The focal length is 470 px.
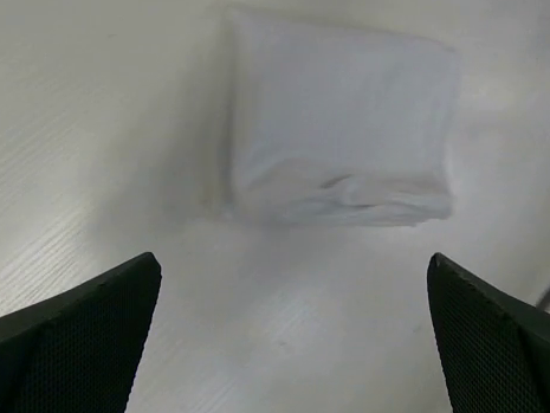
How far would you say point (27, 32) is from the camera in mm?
304

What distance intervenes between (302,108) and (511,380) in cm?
28.8

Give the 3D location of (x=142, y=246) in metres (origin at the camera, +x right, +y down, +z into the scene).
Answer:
(-0.091, 0.028, 0.328)

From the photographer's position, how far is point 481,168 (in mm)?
398

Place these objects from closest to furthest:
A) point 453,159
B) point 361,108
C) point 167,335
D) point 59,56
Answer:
point 59,56 < point 167,335 < point 361,108 < point 453,159

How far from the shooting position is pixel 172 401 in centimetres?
33.8

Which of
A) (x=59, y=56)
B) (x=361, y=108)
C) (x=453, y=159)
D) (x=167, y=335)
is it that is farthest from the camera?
(x=453, y=159)

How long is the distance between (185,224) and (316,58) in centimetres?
15.7

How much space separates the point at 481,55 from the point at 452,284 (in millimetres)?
342

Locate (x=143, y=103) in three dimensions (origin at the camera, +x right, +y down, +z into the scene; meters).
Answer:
(-0.089, -0.070, 0.324)

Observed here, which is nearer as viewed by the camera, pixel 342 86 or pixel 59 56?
pixel 59 56

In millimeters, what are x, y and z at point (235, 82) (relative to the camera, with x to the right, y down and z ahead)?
(-28, -89, 337)

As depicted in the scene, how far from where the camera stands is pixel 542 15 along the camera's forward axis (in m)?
0.409

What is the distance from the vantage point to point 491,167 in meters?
0.401

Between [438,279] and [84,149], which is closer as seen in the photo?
[438,279]

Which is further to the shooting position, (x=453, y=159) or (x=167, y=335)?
(x=453, y=159)

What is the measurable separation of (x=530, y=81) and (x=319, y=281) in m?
0.268

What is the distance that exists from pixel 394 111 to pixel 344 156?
0.057m

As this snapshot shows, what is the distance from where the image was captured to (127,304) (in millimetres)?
125

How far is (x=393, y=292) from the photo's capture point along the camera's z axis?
38.1 cm

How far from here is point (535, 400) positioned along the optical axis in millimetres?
73

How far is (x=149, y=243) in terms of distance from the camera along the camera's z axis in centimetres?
32.9

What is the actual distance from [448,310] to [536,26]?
397mm
